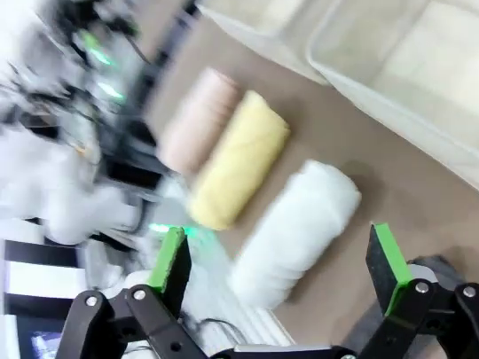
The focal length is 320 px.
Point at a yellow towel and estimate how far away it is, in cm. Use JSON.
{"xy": [253, 141], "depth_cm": 47.3}
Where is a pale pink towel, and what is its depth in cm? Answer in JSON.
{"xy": [188, 141], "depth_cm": 64.1}
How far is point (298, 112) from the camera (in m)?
0.52
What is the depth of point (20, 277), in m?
0.76
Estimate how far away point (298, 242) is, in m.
0.37
